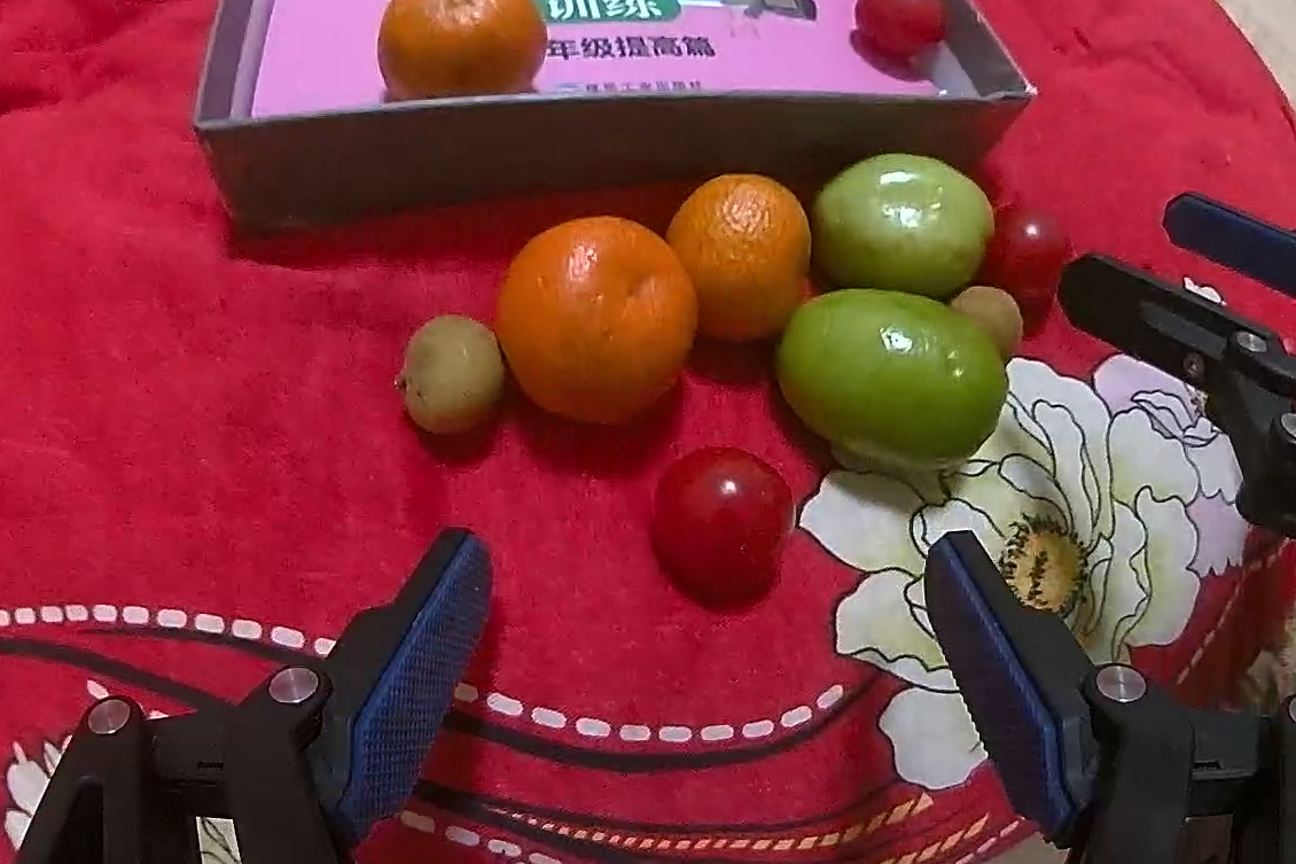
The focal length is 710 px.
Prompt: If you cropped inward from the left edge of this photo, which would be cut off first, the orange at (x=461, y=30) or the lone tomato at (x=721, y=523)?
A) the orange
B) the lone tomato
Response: A)

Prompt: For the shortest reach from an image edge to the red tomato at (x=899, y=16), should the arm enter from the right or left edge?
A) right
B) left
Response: A)

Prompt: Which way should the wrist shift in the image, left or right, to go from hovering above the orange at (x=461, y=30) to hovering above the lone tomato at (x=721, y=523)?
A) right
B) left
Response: A)

